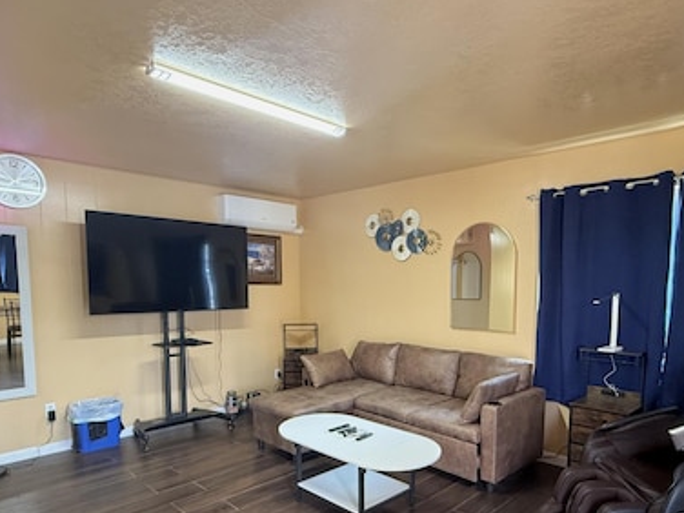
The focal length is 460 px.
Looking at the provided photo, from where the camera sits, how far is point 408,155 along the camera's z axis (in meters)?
3.87

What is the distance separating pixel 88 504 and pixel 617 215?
4122mm

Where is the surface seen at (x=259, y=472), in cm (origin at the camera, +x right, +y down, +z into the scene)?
(-64, 169, 342)

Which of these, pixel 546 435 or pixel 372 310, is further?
pixel 372 310

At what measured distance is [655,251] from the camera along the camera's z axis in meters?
2.99

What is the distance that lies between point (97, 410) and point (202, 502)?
1712mm

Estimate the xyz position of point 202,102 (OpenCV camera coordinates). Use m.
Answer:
(-0.77, -0.83, 2.85)

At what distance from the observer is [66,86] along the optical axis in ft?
8.84

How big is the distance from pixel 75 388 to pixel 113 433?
0.53 metres

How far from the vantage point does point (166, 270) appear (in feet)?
14.7

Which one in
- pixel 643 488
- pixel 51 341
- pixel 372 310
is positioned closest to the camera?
pixel 643 488

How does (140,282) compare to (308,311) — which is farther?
(308,311)

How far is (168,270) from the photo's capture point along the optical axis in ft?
14.7

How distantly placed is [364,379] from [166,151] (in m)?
2.73

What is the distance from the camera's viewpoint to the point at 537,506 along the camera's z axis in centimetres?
273

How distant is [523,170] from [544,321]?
1259 mm

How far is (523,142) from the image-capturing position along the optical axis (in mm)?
3496

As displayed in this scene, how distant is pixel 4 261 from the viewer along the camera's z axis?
12.6ft

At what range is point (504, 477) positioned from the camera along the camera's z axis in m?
3.01

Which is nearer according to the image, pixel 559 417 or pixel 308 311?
pixel 559 417

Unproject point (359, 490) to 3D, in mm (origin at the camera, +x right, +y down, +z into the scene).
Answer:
(105, 1405, 2572)

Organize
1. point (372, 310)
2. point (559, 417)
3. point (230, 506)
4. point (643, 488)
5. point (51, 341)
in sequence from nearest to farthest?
point (643, 488)
point (230, 506)
point (559, 417)
point (51, 341)
point (372, 310)

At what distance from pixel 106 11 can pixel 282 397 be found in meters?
3.01
